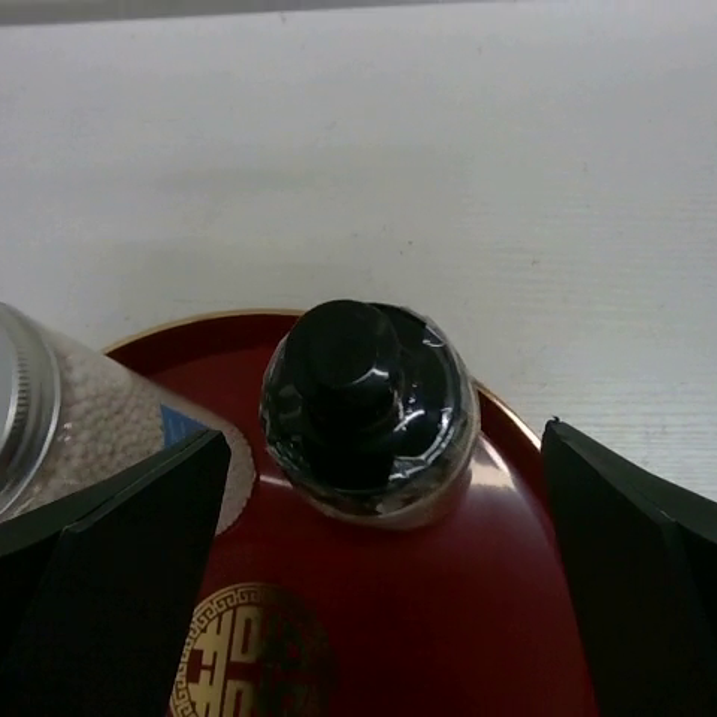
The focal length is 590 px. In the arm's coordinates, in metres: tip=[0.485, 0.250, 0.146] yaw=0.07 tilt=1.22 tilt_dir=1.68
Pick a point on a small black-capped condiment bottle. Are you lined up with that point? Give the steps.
Small black-capped condiment bottle: at (368, 396)
Spot straight below the gripper: (383, 439)
Gap right in the image ≈ 0.000 m
Gap up in the image ≈ 0.005 m
Image right, in the arm's axes = (cos(yaw), sin(yaw)) = (cos(0.07), sin(0.07)) = (0.998, 0.070)
Image up, in the arm's axes = (-sin(yaw), cos(yaw)) = (-0.070, 0.998)
Move = gap right * image right + gap up * image up = 0.000 * (0.998, 0.070) + 0.005 * (-0.070, 0.998) = (0.000, 0.005) m
New position = tip + move = (0.485, 0.250) + (0.000, 0.005) = (0.485, 0.255) m
Distance to move = sqrt(0.000^2 + 0.005^2) = 0.005 m
Lined up (within 0.02 m)? 0.005 < 0.02, so yes
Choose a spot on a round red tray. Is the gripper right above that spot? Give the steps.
Round red tray: at (326, 616)
Spot straight below the gripper: (383, 439)
Gap right in the image ≈ -0.040 m
Gap up in the image ≈ -0.048 m
Image right, in the arm's axes = (cos(yaw), sin(yaw)) = (cos(0.07), sin(0.07)) = (0.998, 0.070)
Image up, in the arm's axes = (-sin(yaw), cos(yaw)) = (-0.070, 0.998)
Move = gap right * image right + gap up * image up = -0.040 * (0.998, 0.070) + (-0.048) * (-0.070, 0.998) = (-0.037, -0.051) m
New position = tip + move = (0.485, 0.250) + (-0.037, -0.051) = (0.448, 0.199) m
Distance to move = sqrt((-0.037)^2 + (-0.051)^2) = 0.063 m
Lined up (within 0.02 m)? 0.063 >= 0.02, so no
